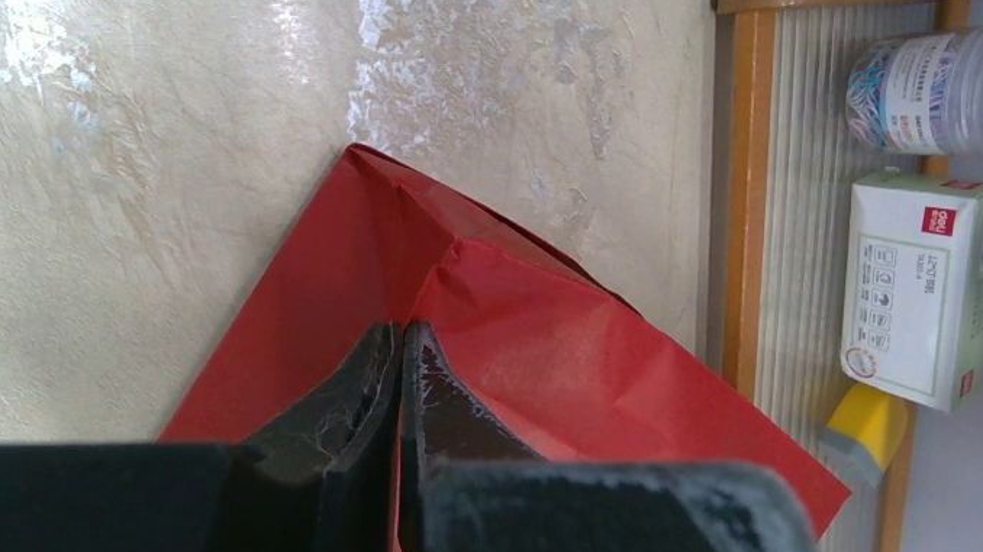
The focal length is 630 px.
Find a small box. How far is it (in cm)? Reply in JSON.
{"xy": [924, 218], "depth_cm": 29.5}
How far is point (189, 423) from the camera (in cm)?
19.3
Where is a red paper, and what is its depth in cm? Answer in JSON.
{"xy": [397, 252], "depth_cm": 17.5}
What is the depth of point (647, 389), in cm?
19.1
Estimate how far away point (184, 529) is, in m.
0.030
